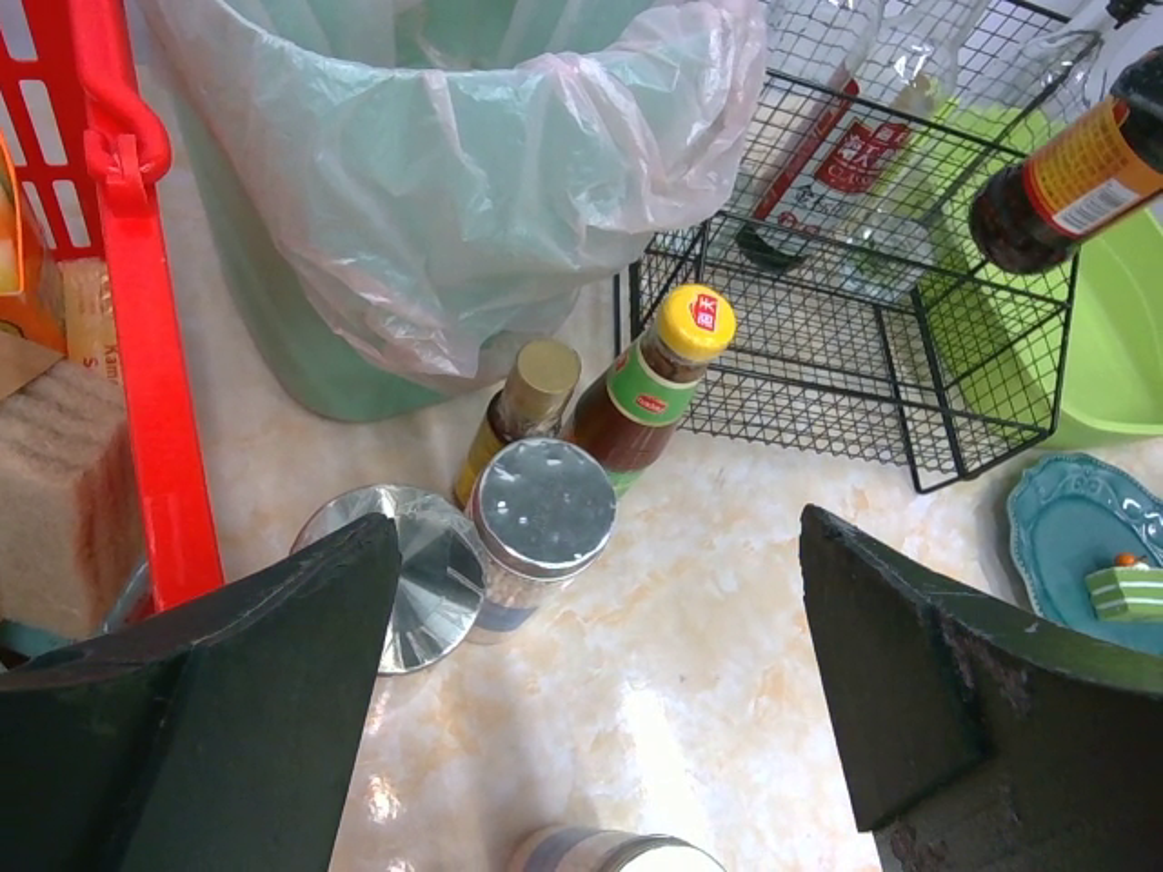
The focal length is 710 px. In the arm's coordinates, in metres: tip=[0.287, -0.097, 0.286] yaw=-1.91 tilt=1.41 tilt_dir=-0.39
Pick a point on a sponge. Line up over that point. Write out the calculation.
Sponge: pixel (69, 522)
Going straight down, the gripper lands at: (449, 723)
Offset right in the image ≈ -0.144 m
Offset up in the image ≈ 0.032 m
Image right, in the arm's axes = (cos(yaw), sin(yaw)) = (cos(-1.91), sin(-1.91)) = (-0.333, -0.943)
Image up, in the arm's axes = (-sin(yaw), cos(yaw)) = (0.943, -0.333)
Move = offset right × image right + offset up × image up = -0.144 × (-0.333, -0.943) + 0.032 × (0.943, -0.333) = (0.078, 0.125) m
Goal = tip + move = (0.287, -0.097) + (0.078, 0.125) = (0.365, 0.028) m
Length of the move = √(0.078² + 0.125²) = 0.147 m
Lined up already (within 0.02 m)? 0.147 ≥ 0.02, so no
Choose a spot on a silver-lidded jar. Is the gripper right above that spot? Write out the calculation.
Silver-lidded jar: pixel (542, 504)
Going straight down, the gripper lands at: (449, 723)
Offset right in the image ≈ 0.013 m
Offset up in the image ≈ 0.061 m
Image right, in the arm's axes = (cos(yaw), sin(yaw)) = (cos(-1.91), sin(-1.91)) = (-0.333, -0.943)
Image up, in the arm's axes = (-sin(yaw), cos(yaw)) = (0.943, -0.333)
Move = offset right × image right + offset up × image up = 0.013 × (-0.333, -0.943) + 0.061 × (0.943, -0.333) = (0.053, -0.033) m
Goal = tip + move = (0.287, -0.097) + (0.053, -0.033) = (0.340, -0.130) m
Length of the move = √(0.053² + (-0.033)²) = 0.062 m
Lined up (within 0.02 m)? 0.062 ≥ 0.02, so no
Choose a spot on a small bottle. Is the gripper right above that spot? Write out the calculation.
Small bottle: pixel (627, 416)
Going straight down, the gripper lands at: (449, 723)
Offset right in the image ≈ 0.057 m
Offset up in the image ≈ 0.122 m
Image right, in the arm's axes = (cos(yaw), sin(yaw)) = (cos(-1.91), sin(-1.91)) = (-0.333, -0.943)
Image up, in the arm's axes = (-sin(yaw), cos(yaw)) = (0.943, -0.333)
Move = offset right × image right + offset up × image up = 0.057 × (-0.333, -0.943) + 0.122 × (0.943, -0.333) = (0.096, -0.094) m
Goal = tip + move = (0.287, -0.097) + (0.096, -0.094) = (0.383, -0.191) m
Length of the move = √(0.096² + (-0.094)²) = 0.134 m
Lined up (within 0.02 m)? 0.134 ≥ 0.02, so no
